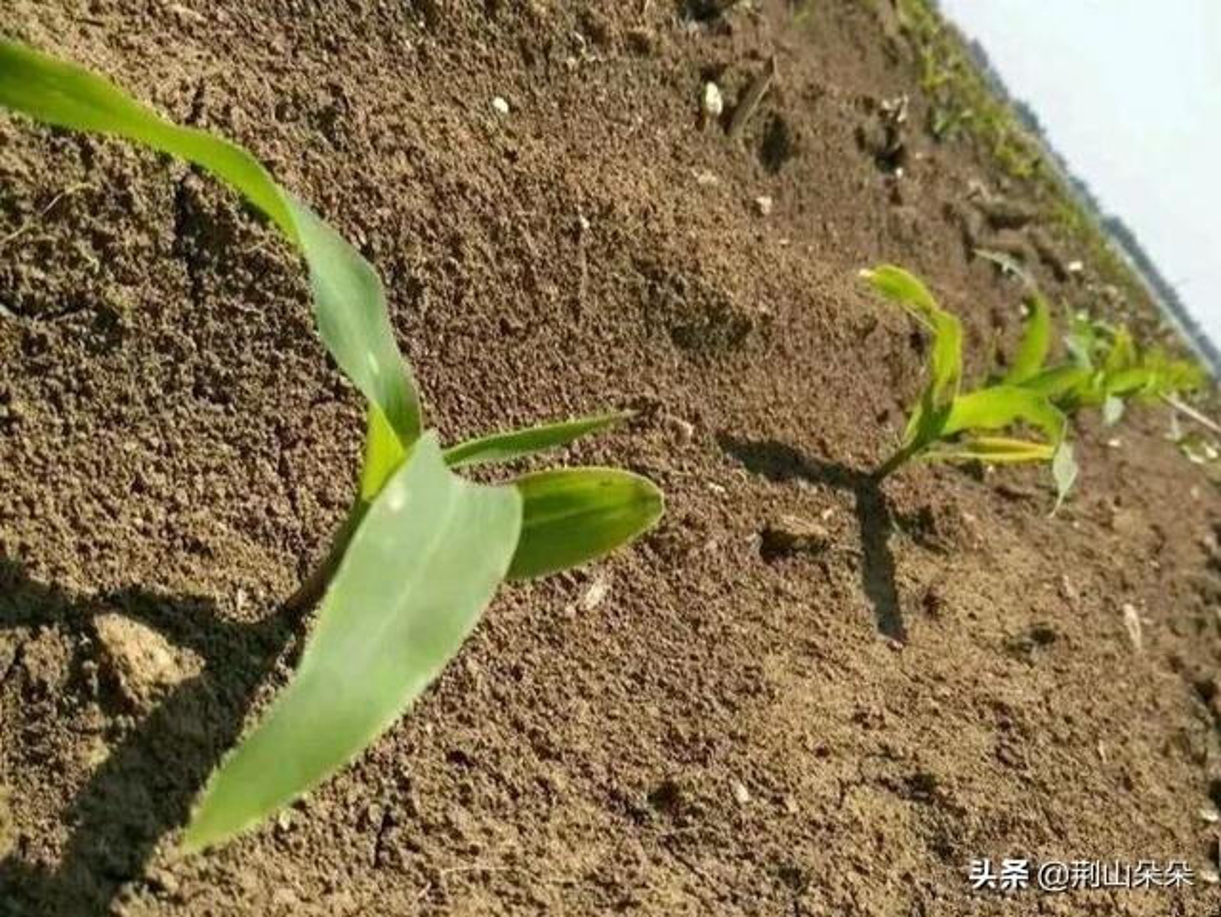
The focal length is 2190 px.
Question: Please determine whether the spot at pixel column 210, row 586 is closer to the camera than the broad green leaf seen at column 371, row 635. Return a boolean.
Answer: false

Question: Of the pebble seen at column 142, row 658 and the corn seedling seen at column 972, row 408, which has the smaller depth?
Answer: pebble

Question: From the pebble seen at column 142, row 658, how far is the broad green leaf seen at column 371, row 635? (Unit: inches)
Answer: 3.7

Question: depth from camera for the spot at pixel column 600, row 631
(Unit: inches)
Answer: 21.4

Question: Distance of the spot at pixel column 884, row 130 from the lens? (Unit: inches)
Answer: 31.7

Question: Determine the distance from the corn seedling seen at column 972, row 408 to the spot at pixel column 77, row 42. (Unit: inches)
Answer: 11.0

